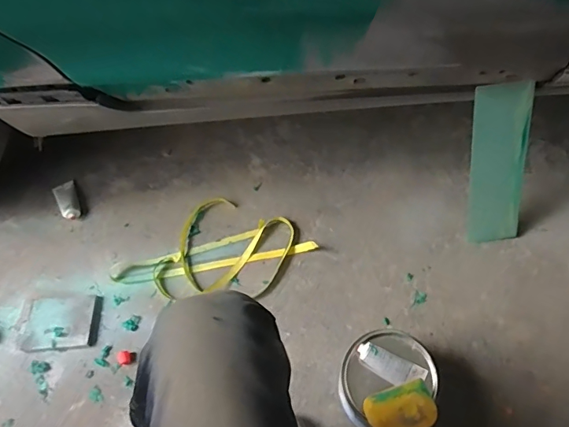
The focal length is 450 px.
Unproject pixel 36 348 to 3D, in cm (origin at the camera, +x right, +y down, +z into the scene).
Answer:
(-43.4, 23.7, 82.6)

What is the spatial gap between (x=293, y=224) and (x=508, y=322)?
44.6 centimetres

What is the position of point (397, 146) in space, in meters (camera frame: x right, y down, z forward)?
(0.259, -0.154, 1.030)

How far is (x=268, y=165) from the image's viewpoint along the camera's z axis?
1026 mm

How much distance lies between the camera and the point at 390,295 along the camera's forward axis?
84.3 cm

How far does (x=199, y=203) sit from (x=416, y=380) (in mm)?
557

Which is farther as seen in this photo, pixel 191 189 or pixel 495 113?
pixel 191 189

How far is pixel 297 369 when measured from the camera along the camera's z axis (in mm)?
792

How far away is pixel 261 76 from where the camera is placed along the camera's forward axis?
0.69m

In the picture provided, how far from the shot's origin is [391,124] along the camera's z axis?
1.06 metres

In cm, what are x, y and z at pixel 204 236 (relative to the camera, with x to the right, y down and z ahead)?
(-16.3, 4.7, 93.9)

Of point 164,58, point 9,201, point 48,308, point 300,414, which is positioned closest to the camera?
point 164,58

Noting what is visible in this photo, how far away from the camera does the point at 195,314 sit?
0.39m

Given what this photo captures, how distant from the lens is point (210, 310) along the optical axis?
39.4 cm

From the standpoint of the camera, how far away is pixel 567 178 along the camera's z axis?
0.96m

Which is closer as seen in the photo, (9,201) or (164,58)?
(164,58)

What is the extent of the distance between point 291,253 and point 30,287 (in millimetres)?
504

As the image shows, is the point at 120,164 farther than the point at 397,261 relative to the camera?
Yes

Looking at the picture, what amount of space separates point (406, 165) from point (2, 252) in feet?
2.81

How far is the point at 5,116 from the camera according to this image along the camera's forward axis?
775 mm

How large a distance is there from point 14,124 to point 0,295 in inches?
13.24

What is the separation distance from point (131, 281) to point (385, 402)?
0.52 meters

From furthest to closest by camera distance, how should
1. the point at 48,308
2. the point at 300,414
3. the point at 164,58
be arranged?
the point at 48,308
the point at 300,414
the point at 164,58
